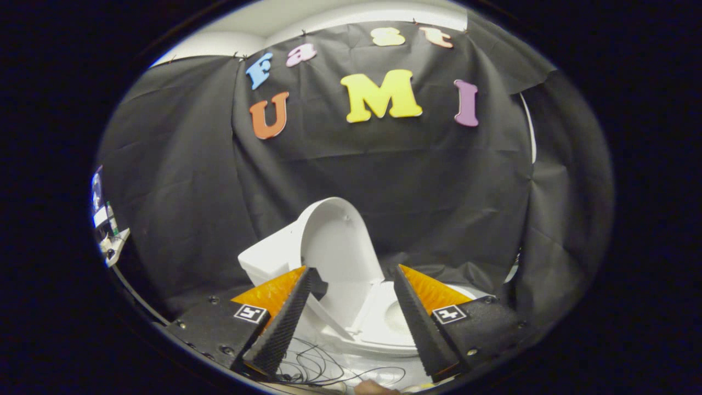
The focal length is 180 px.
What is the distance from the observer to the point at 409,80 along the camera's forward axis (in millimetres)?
661

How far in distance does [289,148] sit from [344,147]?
35.9 centimetres

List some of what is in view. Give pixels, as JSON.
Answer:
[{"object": "white toilet", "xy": [274, 258]}, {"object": "seat ring", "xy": [384, 329]}]

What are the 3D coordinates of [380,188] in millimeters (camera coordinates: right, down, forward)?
(144, -75, 1016)

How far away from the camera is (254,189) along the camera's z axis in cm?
112.3

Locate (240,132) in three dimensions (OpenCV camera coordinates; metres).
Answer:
(-0.793, -0.535, 0.932)

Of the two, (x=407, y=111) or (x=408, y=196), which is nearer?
(x=407, y=111)

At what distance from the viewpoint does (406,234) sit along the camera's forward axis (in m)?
1.106

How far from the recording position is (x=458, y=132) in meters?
0.745

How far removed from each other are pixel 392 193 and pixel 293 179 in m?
0.630

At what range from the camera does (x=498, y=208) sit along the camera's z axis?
31.86 inches

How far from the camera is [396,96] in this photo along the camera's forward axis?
2.368 feet

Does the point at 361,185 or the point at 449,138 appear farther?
the point at 361,185

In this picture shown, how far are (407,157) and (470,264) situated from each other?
0.953 meters

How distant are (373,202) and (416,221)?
30.7 centimetres

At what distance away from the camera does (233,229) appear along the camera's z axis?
1052 millimetres

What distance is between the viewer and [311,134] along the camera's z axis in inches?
36.99

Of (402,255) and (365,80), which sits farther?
(402,255)
